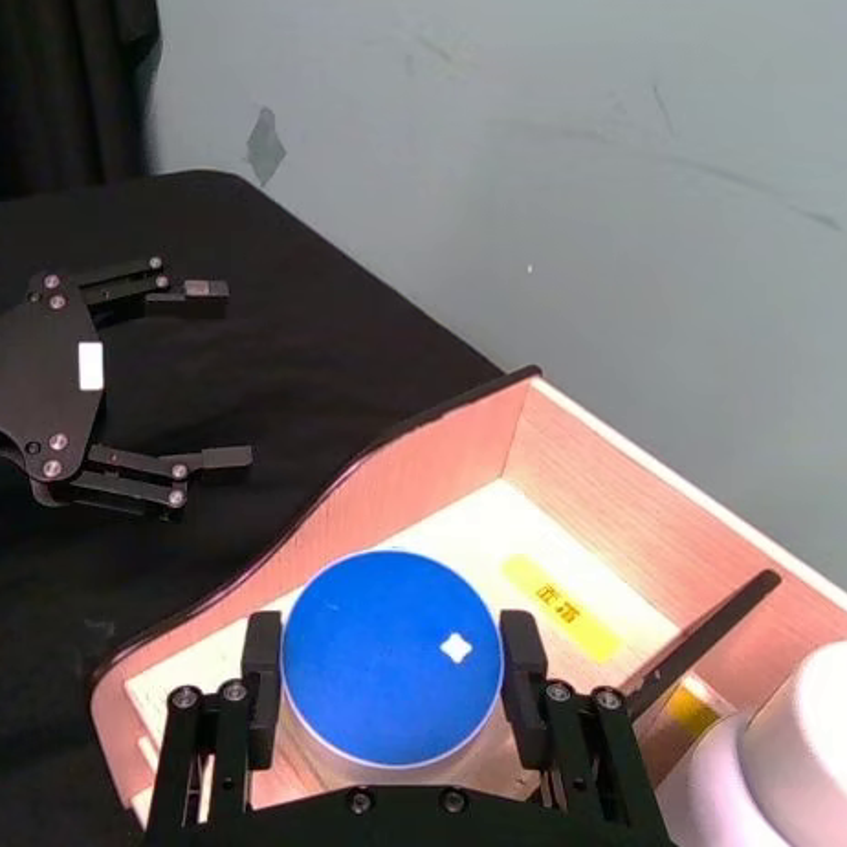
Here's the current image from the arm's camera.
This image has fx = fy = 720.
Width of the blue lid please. 4.6 centimetres.
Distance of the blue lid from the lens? 15.2 centimetres.
